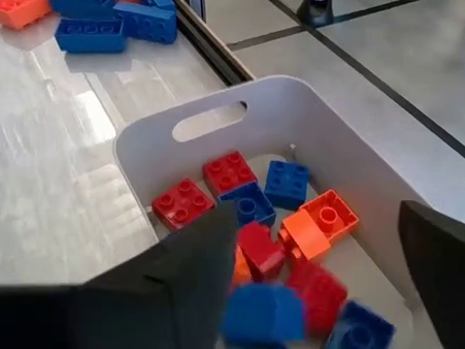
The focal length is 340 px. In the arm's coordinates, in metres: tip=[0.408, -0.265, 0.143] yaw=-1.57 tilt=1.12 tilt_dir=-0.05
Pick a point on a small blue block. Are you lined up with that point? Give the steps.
Small blue block: pixel (287, 183)
Spot straight below the gripper: (283, 311)
Gap right in the picture ≈ 0.005 m
Gap up in the picture ≈ 0.103 m
Picture right, in the arm's axes = (cos(yaw), sin(yaw)) = (cos(-1.57), sin(-1.57)) = (0.001, -1.000)
Picture up, in the arm's axes = (-sin(yaw), cos(yaw)) = (1.000, 0.001)
Move = gap right × picture right + gap up × picture up = 0.005 × (0.001, -1.000) + 0.103 × (1.000, 0.001) = (0.103, -0.005) m
New position = tip + move = (0.408, -0.265) + (0.103, -0.005) = (0.511, -0.270) m
Length of the move = √(0.103² + (-0.005)²) = 0.103 m
Lined up (within 0.02 m)? 0.103 ≥ 0.02, so no
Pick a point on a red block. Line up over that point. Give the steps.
Red block: pixel (264, 251)
Spot straight below the gripper: (283, 311)
Gap right in the picture ≈ -0.010 m
Gap up in the picture ≈ 0.041 m
Picture right, in the arm's axes = (cos(yaw), sin(yaw)) = (cos(-1.57), sin(-1.57)) = (0.001, -1.000)
Picture up, in the arm's axes = (-sin(yaw), cos(yaw)) = (1.000, 0.001)
Move = gap right × picture right + gap up × picture up = -0.010 × (0.001, -1.000) + 0.041 × (1.000, 0.001) = (0.041, 0.010) m
New position = tip + move = (0.408, -0.265) + (0.041, 0.010) = (0.449, -0.255) m
Length of the move = √(0.041² + 0.010²) = 0.042 m
Lined up before the move (within 0.02 m)? 0.042 ≥ 0.02, so no
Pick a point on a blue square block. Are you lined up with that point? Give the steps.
Blue square block: pixel (82, 35)
Spot straight below the gripper: (283, 311)
Gap right in the picture ≈ -0.211 m
Gap up in the picture ≈ 0.268 m
Picture right, in the arm's axes = (cos(yaw), sin(yaw)) = (cos(-1.57), sin(-1.57)) = (0.001, -1.000)
Picture up, in the arm's axes = (-sin(yaw), cos(yaw)) = (1.000, 0.001)
Move = gap right × picture right + gap up × picture up = -0.211 × (0.001, -1.000) + 0.268 × (1.000, 0.001) = (0.268, 0.211) m
New position = tip + move = (0.408, -0.265) + (0.268, 0.211) = (0.676, -0.054) m
Length of the move = √(0.268² + 0.211²) = 0.341 m
Lined up (within 0.02 m)? 0.341 ≥ 0.02, so no
